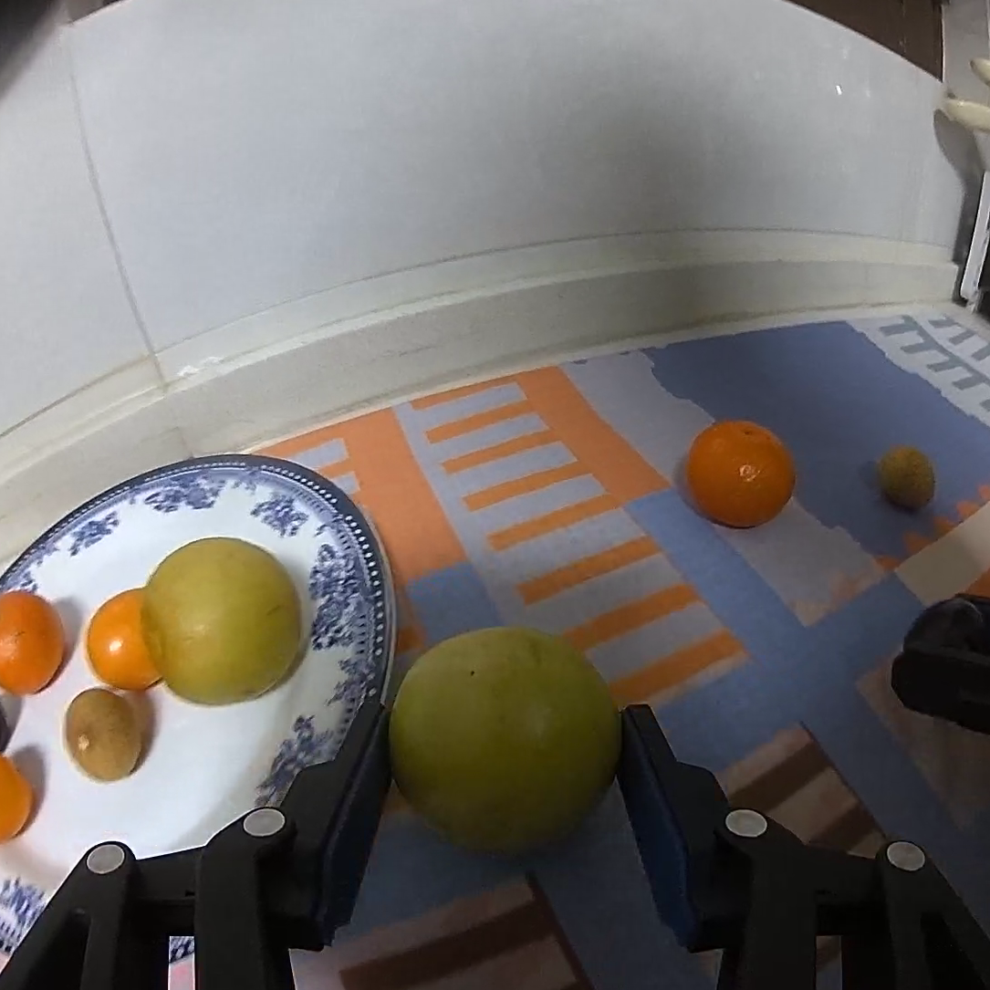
Camera-to-round yellow-green fruit @ (502, 726) range?
Answer:
9.9 centimetres or so.
How wide is the round yellow-green fruit @ (502, 726), for grasping purposes?
Answer:
About 4.6 centimetres across.
